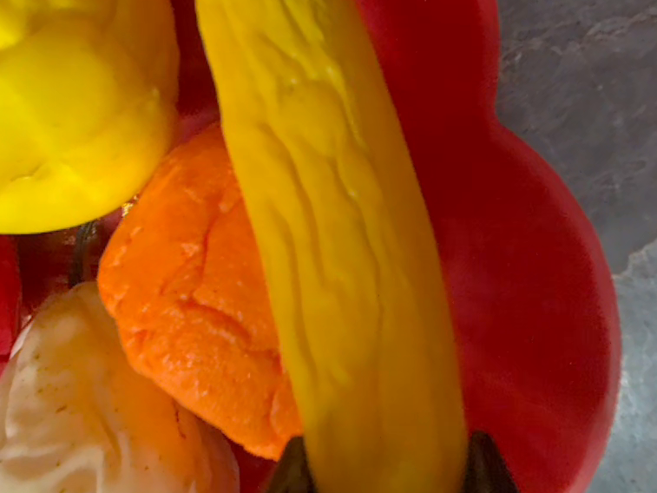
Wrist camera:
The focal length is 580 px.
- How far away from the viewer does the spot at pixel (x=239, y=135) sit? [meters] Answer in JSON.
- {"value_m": 0.087}
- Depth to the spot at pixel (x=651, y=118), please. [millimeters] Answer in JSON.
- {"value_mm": 146}
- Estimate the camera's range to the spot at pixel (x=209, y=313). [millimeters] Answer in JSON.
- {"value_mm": 113}
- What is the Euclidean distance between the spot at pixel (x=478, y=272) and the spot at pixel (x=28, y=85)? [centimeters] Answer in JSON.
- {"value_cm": 9.5}
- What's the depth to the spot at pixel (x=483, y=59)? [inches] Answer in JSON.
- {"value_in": 4.0}
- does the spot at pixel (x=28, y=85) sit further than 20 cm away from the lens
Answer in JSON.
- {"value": false}
